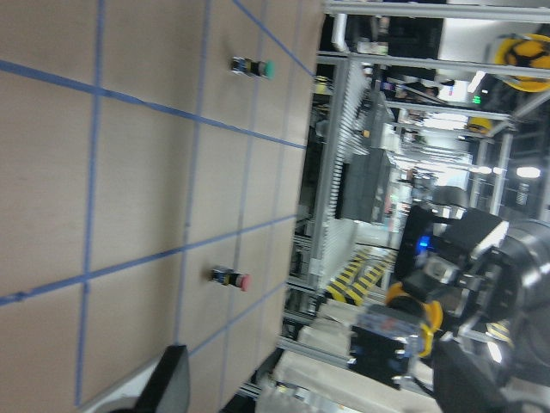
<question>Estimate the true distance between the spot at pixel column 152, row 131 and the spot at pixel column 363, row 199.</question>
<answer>approx. 1661mm</answer>
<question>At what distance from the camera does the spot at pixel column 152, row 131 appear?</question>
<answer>approx. 607mm</answer>
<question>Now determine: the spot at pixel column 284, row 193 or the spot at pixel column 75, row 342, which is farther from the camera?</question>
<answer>the spot at pixel column 284, row 193</answer>
